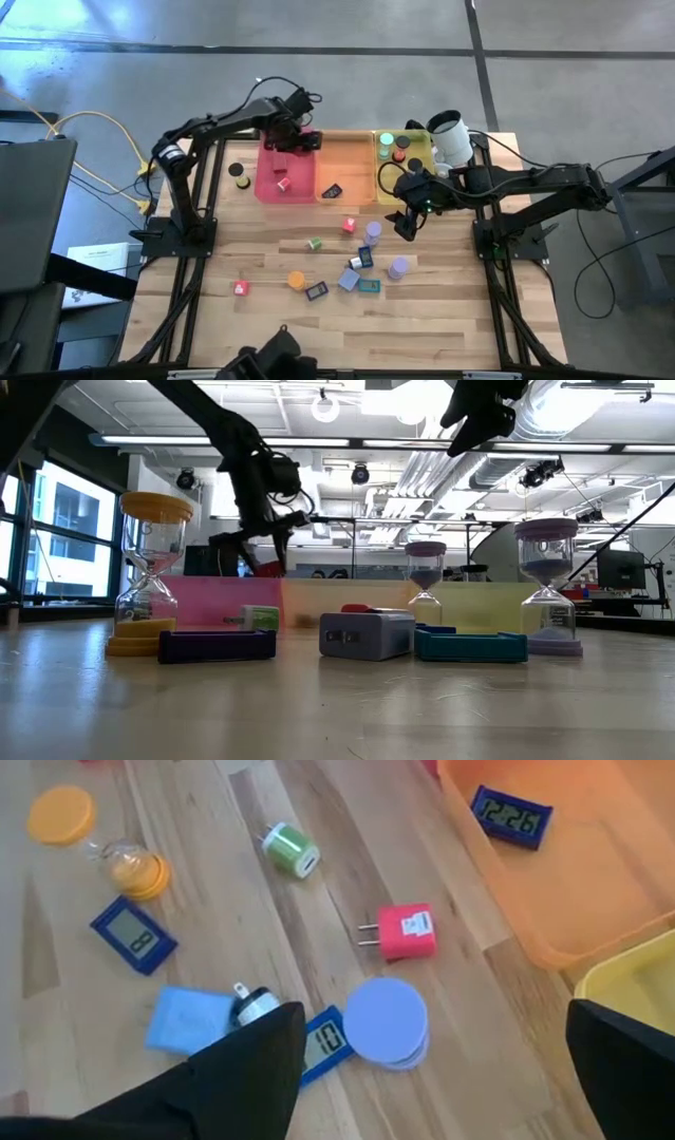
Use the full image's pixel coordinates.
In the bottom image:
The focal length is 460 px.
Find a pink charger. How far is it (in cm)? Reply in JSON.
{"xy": [407, 932], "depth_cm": 32.0}
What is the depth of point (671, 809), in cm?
37.1
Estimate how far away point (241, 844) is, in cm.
39.4
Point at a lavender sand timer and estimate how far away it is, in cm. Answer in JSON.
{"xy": [388, 1021], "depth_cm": 23.5}
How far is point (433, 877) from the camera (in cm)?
37.0
